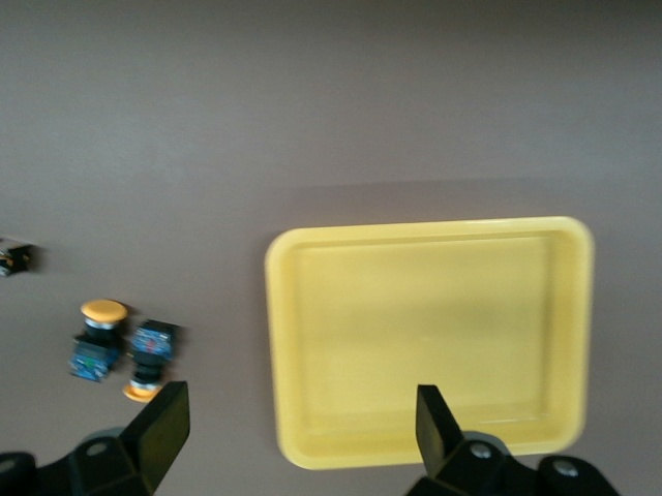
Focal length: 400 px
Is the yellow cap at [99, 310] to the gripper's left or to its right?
left

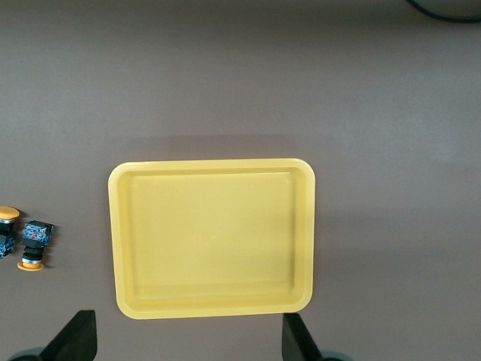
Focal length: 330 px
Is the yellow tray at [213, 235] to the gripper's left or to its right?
right

